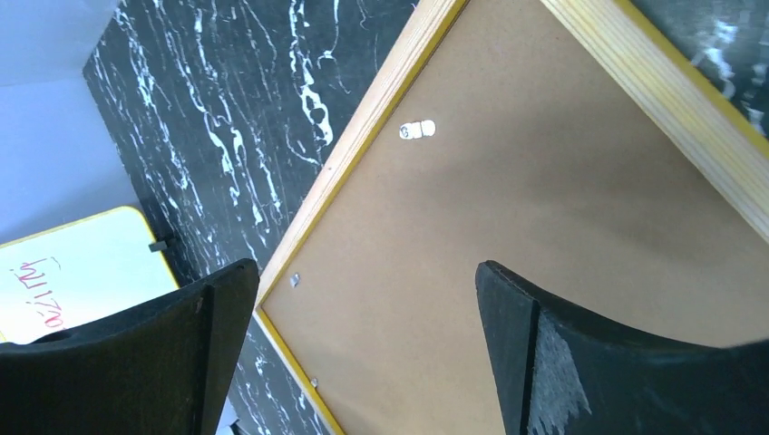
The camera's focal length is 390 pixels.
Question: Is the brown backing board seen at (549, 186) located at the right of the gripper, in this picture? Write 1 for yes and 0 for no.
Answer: 1

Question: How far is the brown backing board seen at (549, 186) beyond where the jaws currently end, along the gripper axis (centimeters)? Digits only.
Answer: 4.4

